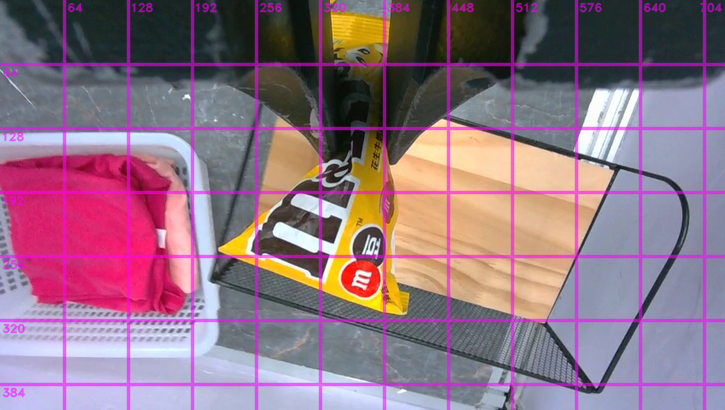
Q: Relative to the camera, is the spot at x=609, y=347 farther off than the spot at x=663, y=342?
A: Yes.
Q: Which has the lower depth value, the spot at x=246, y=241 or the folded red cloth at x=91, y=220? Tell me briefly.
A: The spot at x=246, y=241 is the nearer one.
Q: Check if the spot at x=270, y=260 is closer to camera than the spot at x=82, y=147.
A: Yes.
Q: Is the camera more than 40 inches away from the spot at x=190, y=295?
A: No.
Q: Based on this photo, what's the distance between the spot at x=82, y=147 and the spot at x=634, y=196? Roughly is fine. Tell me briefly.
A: About 26 inches, straight-line.
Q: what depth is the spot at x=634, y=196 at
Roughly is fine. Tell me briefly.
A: The spot at x=634, y=196 sits about 18 inches away.
